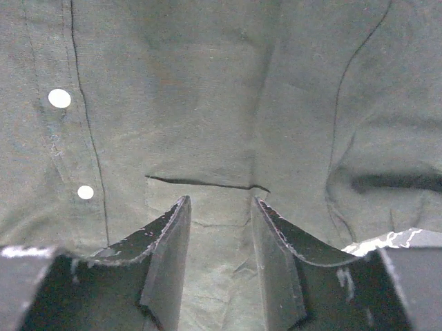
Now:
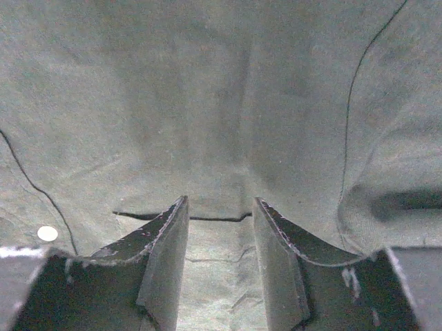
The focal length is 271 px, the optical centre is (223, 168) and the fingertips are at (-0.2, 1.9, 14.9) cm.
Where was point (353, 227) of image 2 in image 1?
[338, 199]
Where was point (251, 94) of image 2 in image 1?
[268, 85]
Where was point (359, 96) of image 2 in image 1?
[345, 92]
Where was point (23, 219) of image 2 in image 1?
[70, 175]
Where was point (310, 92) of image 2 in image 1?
[309, 87]
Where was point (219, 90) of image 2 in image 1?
[245, 80]
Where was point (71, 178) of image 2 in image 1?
[117, 142]
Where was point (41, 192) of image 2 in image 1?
[94, 150]
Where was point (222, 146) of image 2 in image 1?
[240, 125]
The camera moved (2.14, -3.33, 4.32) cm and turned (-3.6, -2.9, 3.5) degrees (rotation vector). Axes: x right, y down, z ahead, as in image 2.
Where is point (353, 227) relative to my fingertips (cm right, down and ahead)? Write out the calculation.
Match in image 1: (338, 199)
Lens distortion: small
With the camera's turn undone = (338, 199) rotated by (3.6, 2.9, -3.5) degrees = (355, 175)
Parallax in y = 175 − 227 = -52 px
Pixels from centre = 175 − 168 = 7 px
Depth = (focal length × move down − pixels from centre × move ahead) ÷ parallax = (271 × (-3.33) − 7 × 4.32) ÷ (-52) = (-902.43 − 30.24) ÷ (-52) = -932.67 ÷ (-52) = 17.9 cm
Right of the camera ≈ 8.7 cm
Down from the camera ≈ 4.0 cm
From the fingertips = (right, down, depth) − fingertips = (8.7, 4.0, 17.9) − (-0.2, 1.9, 14.9) = (8.9, 2.1, 3.0) cm
Is that point where the fingertips would close? no
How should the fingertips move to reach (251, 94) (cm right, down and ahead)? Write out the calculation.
Match in image 1: (268, 85)
Lens distortion: small
With the camera's turn undone = (268, 85) rotated by (3.6, 2.9, -3.5) degrees = (278, 62)
Parallax in y = 62 − 94 = -32 px
Pixels from centre = 62 − 168 = -106 px
Depth = (focal length × move down − pixels from centre × move ahead) ÷ parallax = (271 × (-3.33) − (-106) × 4.32) ÷ (-32) = (-902.43 − (-457.92)) ÷ (-32) = -444.51 ÷ (-32) = 13.9 cm
Right of the camera = (x − centre x) × depth ÷ focal length = (251 − 223) × 13.9 ÷ 271 = 1.4 cm
Down from the camera = (y − centre y) × depth ÷ focal length = (94 − 168) × 13.9 ÷ 271 = -3.8 cm
From the fingertips = (right, down, depth) − fingertips = (1.4, -3.8, 13.9) − (-0.2, 1.9, 14.9) = (1.6, -5.7, -1.0) cm
Is that point where the fingertips would close? no
